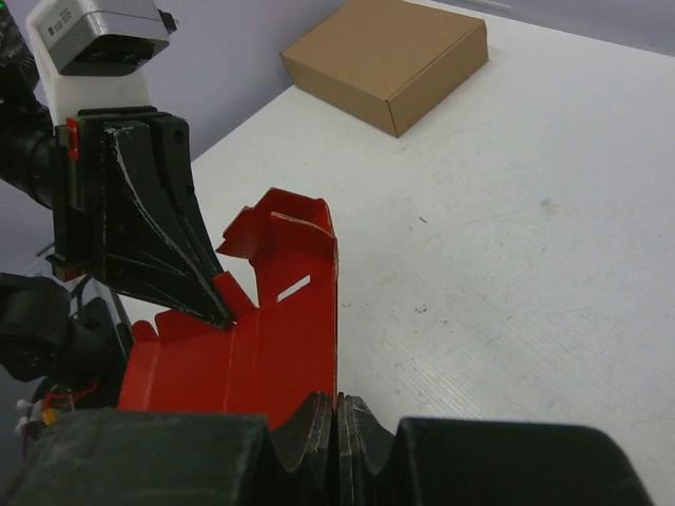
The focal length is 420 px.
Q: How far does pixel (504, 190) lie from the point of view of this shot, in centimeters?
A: Approximately 45.0 cm.
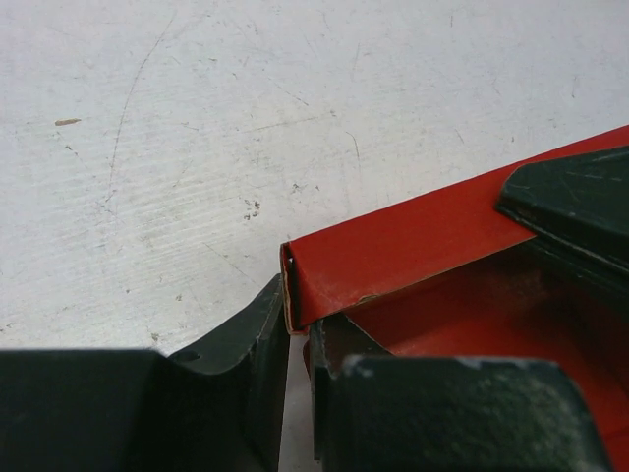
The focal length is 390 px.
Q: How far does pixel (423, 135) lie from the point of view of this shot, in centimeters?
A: Approximately 23.4 cm.
